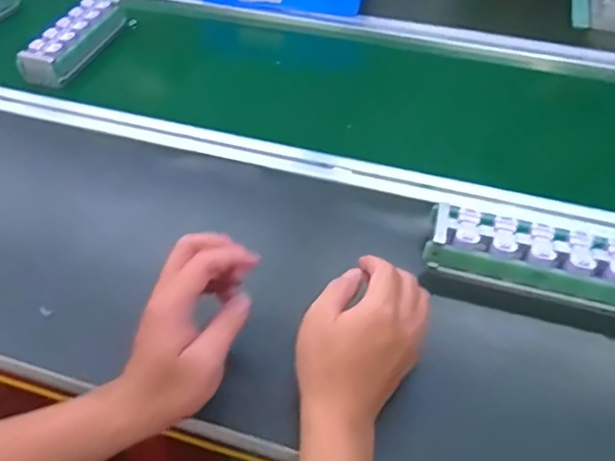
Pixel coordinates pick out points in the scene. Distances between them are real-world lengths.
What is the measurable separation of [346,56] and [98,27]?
39.6 cm

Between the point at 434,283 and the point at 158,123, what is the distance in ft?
1.233

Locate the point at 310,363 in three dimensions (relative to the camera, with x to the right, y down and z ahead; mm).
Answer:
(1, 97, 415)

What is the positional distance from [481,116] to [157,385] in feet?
2.328

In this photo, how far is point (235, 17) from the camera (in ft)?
2.964

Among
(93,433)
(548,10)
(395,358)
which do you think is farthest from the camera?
(548,10)

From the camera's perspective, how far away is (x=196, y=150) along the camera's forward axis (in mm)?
665

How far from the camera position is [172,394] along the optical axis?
388 mm

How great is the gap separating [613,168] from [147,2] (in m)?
0.773

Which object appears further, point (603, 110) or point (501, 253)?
point (603, 110)

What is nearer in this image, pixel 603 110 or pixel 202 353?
pixel 202 353

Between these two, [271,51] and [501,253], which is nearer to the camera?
[501,253]

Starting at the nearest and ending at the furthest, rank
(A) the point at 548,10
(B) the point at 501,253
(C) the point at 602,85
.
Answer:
(B) the point at 501,253 → (C) the point at 602,85 → (A) the point at 548,10

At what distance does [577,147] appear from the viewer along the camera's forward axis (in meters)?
0.865

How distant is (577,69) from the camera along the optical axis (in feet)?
2.756

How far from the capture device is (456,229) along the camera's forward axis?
0.523 m

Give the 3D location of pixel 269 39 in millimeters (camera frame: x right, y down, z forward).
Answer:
(-65, -324, 925)

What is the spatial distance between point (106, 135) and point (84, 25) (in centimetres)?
23.1

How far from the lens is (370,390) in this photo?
40.9 cm

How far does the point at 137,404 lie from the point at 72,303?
19.11 inches

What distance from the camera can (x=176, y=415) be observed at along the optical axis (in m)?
0.395

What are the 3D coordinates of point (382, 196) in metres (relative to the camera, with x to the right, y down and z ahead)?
(0.083, -0.039, 0.622)

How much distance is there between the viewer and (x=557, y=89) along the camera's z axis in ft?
2.782
